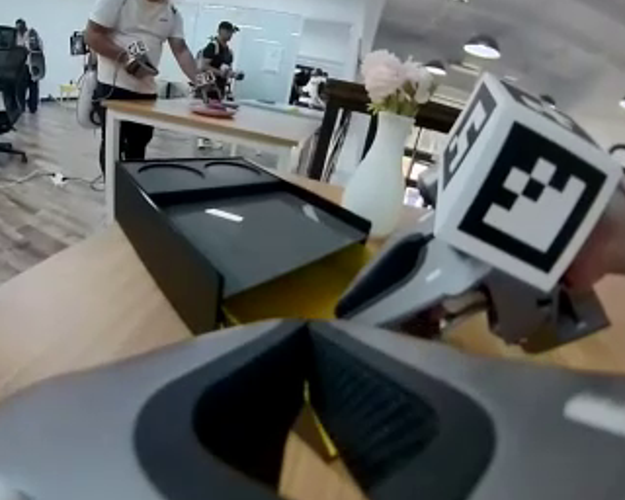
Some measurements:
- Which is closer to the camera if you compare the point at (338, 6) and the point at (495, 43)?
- The point at (495, 43) sits closer.
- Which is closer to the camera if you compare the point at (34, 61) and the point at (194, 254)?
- The point at (194, 254) sits closer.
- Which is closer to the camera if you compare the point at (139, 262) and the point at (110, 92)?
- The point at (139, 262) sits closer.
